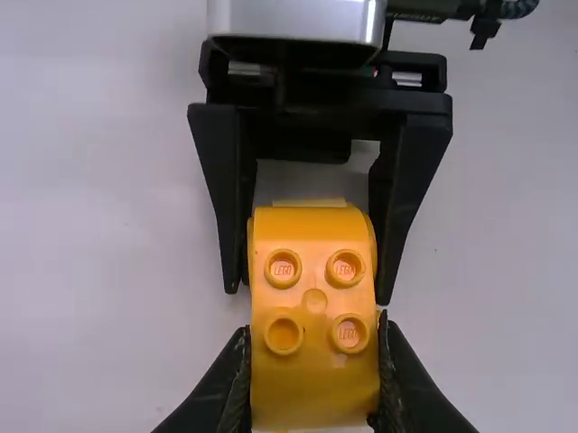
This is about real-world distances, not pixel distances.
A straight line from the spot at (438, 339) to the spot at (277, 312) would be 0.110 meters long.
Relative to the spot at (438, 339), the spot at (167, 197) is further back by 0.027 meters.
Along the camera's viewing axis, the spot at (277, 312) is 0.086 meters out.
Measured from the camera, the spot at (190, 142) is 0.209 meters away.
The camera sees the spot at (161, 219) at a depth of 0.185 meters.
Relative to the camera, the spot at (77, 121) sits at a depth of 0.213 meters.
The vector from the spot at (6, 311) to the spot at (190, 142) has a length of 0.122 meters.
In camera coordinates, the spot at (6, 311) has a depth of 0.159 meters.
